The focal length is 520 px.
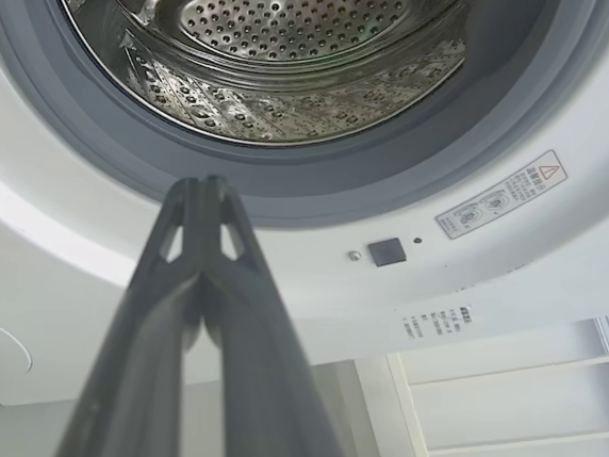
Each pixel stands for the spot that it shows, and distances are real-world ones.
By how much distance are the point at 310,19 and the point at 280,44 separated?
52mm

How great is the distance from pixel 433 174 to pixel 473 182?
27 millimetres

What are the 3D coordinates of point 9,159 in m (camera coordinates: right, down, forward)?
(-0.211, -0.048, 0.347)

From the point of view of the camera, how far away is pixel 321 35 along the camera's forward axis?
2.294 ft

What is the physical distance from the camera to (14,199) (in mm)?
366

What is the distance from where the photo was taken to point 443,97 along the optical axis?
357 mm

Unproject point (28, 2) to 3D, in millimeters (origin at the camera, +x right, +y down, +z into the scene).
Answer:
(-165, -136, 281)

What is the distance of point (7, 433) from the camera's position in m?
0.59

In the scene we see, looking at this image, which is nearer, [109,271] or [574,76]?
[574,76]

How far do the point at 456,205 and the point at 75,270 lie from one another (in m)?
0.28

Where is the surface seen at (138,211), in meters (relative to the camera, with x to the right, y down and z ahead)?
(-0.124, -0.012, 0.382)

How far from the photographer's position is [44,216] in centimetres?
37.9

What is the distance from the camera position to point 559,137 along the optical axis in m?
0.33

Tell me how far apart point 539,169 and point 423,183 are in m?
0.07

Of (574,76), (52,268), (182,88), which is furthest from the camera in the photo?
(182,88)

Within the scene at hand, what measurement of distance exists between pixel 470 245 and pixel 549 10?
167 millimetres

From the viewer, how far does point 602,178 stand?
348mm

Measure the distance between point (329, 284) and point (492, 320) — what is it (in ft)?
0.39

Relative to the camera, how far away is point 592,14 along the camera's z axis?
28.0 cm

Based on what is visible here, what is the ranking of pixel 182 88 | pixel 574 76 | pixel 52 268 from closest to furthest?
pixel 574 76 < pixel 52 268 < pixel 182 88

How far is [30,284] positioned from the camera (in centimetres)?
41.1

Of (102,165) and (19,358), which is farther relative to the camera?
(19,358)

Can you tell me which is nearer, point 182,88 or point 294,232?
point 294,232
